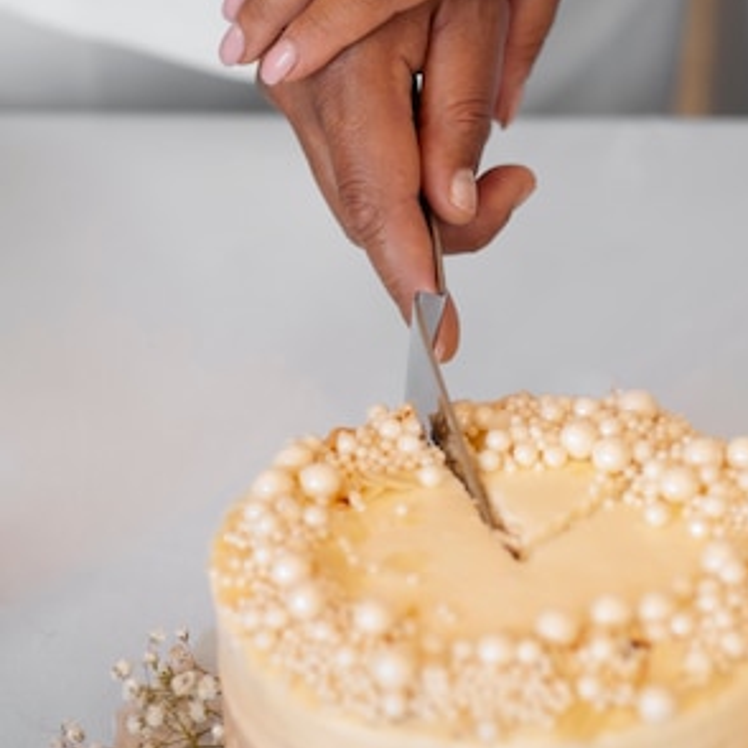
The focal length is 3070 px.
How far off is the cake at (x=522, y=678) from whoever took this picture? [centimetres] Measured from the camera, the cake at (x=522, y=678) is 95.4 cm away.
What's the distance to point (x=97, y=652) from the camera position? [centimetres] Relative to the camera, point (x=97, y=652) sits at a depth of 116.4 cm.
In the actual world, the cake at (x=522, y=678) is how far from point (x=90, y=583)? [centimetres] Measured point to point, the cake at (x=522, y=678) and point (x=90, y=583) are 31.0 cm apart.
Please report the distance between the lens and the knife at (x=438, y=395). [centimetres] The knife at (x=438, y=395) is at a depth of 108.4 cm.
Point (x=644, y=678) or point (x=90, y=583): which one is farther away from the camera? In this photo, of point (x=644, y=678) and point (x=90, y=583), the more distant one is point (x=90, y=583).
what depth is point (x=563, y=728) at
[centimetres] From the lens, point (x=563, y=728) is about 94.8 cm away.
Say how far point (x=97, y=652) is from the knife at (x=438, y=395). [centimetres] A string stretched from point (x=97, y=652) to the knife at (x=438, y=395) would measure 18.3 cm.
